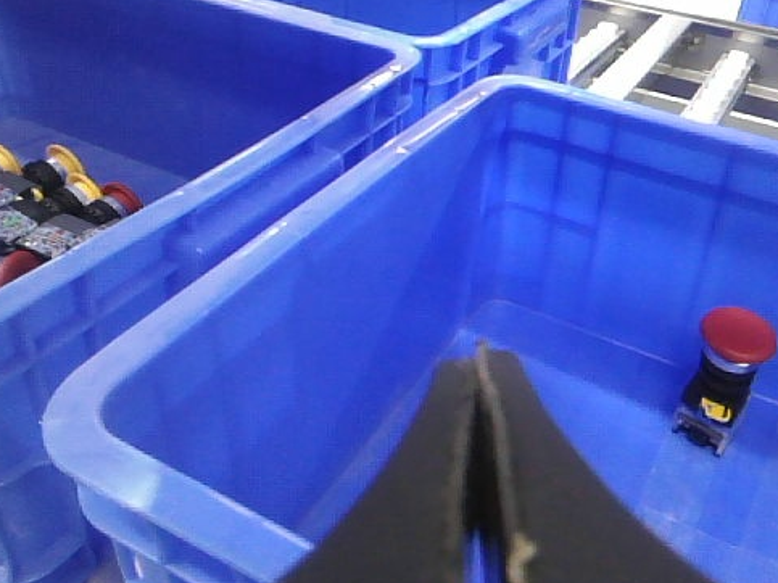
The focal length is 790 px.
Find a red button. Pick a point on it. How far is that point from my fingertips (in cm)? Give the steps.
Where the fingertips would meet: pixel (478, 415), depth ≈ 11.7 cm
Red button: pixel (736, 334), depth ≈ 39.5 cm
Forward = object depth − fingertip depth = 39.5 − 11.7 = 27.8 cm
Right of the fingertips ≈ 13.0 cm
Down from the fingertips ≈ 3.5 cm
Total distance = √(forward² + right² + down²) = √(27.8² + 13.0² + 3.5²) = 30.9 cm
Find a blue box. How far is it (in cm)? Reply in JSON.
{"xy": [558, 224], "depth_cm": 46.9}
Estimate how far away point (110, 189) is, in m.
0.548
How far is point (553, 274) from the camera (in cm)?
48.6
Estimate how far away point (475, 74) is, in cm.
55.0
